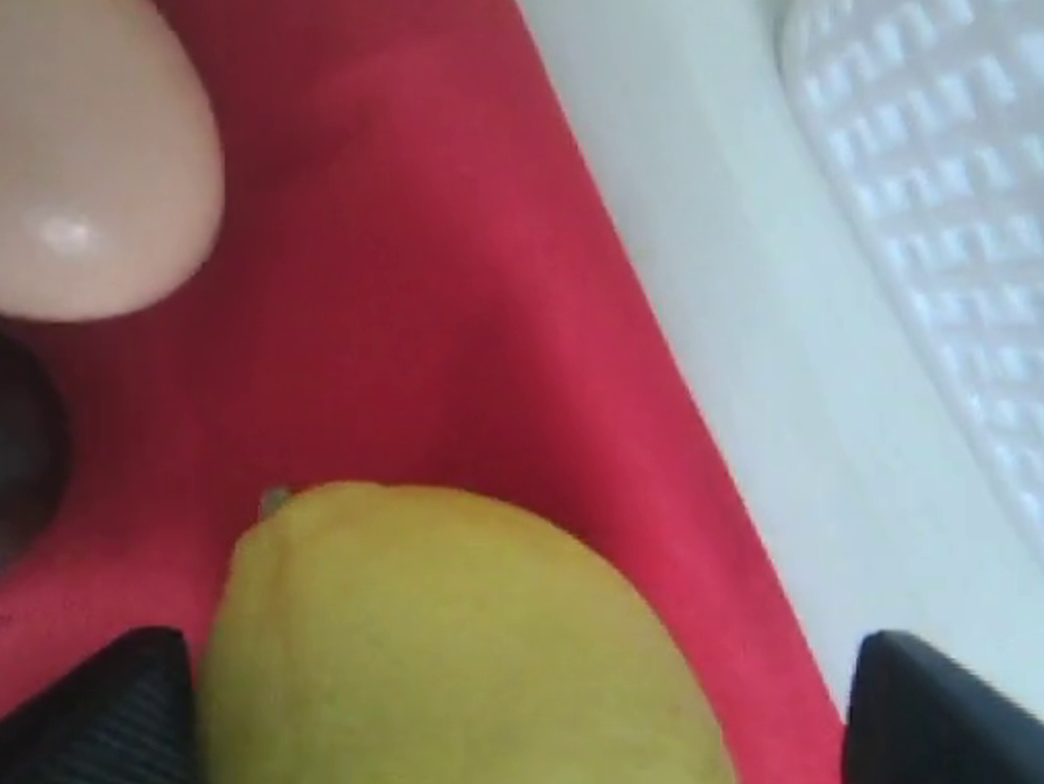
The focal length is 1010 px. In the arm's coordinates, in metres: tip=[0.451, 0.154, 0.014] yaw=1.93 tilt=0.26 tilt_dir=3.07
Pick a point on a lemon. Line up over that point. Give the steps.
Lemon: at (461, 729)
Going straight down, the gripper lands at: (531, 704)
Offset right in the picture: about -0.010 m
Offset up in the picture: about 0.006 m (measured parallel to the ground, though from here the point appears below the landing spot)
Picture right, in the arm's axes = (cos(yaw), sin(yaw)) = (cos(1.93), sin(1.93)) = (-0.352, 0.936)
Picture up, in the arm's axes = (-sin(yaw), cos(yaw)) = (-0.936, -0.352)
Move = offset right * picture right + offset up * picture up = -0.010 * (-0.352, 0.936) + 0.006 * (-0.936, -0.352) = (-0.002, -0.011) m
Goal = tip + move = (0.451, 0.154) + (-0.002, -0.011) = (0.449, 0.143) m
Length of the move = sqrt((-0.002)^2 + (-0.011)^2) = 0.011 m
Already lined up (within 0.02 m)? 0.011 < 0.02, so yes
